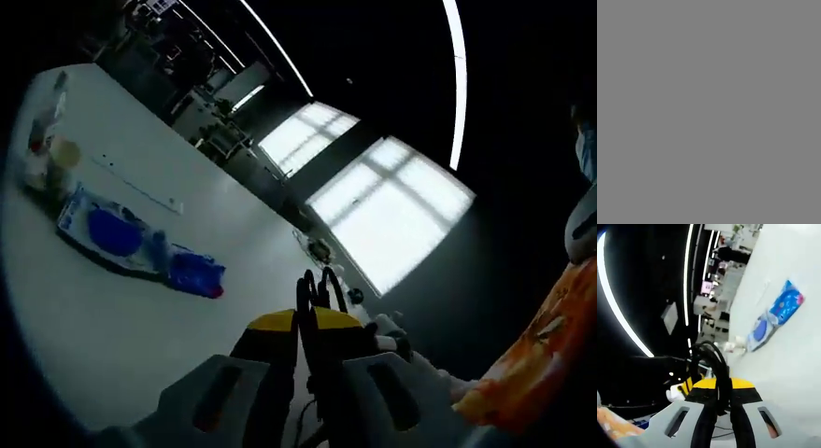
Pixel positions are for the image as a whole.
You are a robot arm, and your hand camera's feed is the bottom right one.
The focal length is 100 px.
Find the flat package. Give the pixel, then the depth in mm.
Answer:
(762, 329), 349 mm

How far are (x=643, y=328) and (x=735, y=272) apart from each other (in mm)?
2997

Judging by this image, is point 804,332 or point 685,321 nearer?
point 804,332

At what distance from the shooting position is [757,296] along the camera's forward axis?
45.9 centimetres

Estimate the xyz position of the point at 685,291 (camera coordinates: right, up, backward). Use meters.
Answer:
(-1.146, 1.997, -4.146)

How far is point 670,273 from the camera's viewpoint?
2.912m

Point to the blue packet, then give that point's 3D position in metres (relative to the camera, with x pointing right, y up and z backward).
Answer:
(786, 304), at (0.224, 0.093, -0.215)

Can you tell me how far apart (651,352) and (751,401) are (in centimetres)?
307.9

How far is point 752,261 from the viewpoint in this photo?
1.925 feet

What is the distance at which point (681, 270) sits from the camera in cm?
337.8

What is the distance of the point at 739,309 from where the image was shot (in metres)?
0.801

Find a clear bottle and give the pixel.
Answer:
(732, 346)

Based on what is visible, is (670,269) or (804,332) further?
(670,269)

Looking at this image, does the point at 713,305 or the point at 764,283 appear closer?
the point at 764,283

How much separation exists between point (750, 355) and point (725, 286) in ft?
3.212

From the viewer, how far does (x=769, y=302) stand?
33.3 cm

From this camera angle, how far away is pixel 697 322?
5300 mm

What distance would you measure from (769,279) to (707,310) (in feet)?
10.740

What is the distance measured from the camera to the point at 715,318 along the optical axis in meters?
3.598

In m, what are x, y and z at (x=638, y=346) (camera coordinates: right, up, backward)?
(-1.826, -0.291, -2.078)
